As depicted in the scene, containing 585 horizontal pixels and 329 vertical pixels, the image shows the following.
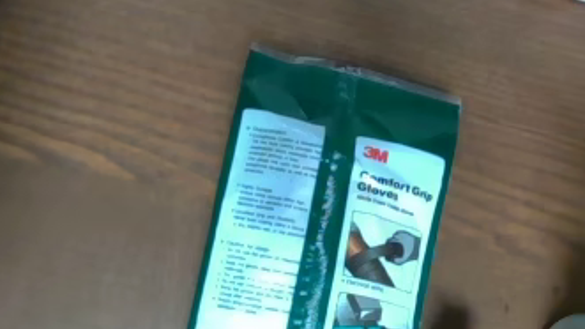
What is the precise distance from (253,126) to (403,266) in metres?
0.12

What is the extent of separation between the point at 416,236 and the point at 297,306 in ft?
0.28

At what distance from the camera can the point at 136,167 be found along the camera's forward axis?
375 millimetres

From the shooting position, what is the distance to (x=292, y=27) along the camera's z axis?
0.41m

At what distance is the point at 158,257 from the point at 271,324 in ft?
0.30

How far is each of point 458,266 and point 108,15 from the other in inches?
11.32

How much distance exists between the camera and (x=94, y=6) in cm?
40.0

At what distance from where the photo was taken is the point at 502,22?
42.3cm

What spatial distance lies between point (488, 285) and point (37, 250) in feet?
0.95

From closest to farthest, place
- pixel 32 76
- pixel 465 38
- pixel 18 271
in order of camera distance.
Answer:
pixel 18 271, pixel 32 76, pixel 465 38

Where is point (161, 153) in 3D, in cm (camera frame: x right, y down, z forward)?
(-8.4, -0.7, 37.9)

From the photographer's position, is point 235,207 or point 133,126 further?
point 133,126

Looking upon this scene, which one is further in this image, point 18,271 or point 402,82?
point 402,82

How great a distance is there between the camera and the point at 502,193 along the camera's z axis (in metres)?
0.39

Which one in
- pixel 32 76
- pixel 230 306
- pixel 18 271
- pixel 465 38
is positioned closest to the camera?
pixel 230 306

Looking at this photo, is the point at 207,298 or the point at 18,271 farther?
the point at 18,271

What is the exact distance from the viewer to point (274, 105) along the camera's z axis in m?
0.35

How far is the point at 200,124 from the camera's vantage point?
385mm

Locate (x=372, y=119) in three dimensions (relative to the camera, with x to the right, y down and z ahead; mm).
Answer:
(49, -27, 353)

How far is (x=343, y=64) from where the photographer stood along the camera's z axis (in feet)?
1.32

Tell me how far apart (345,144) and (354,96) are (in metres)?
0.03

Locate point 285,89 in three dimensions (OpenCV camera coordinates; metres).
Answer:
(-0.004, -0.044, 0.352)

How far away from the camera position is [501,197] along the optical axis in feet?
1.28
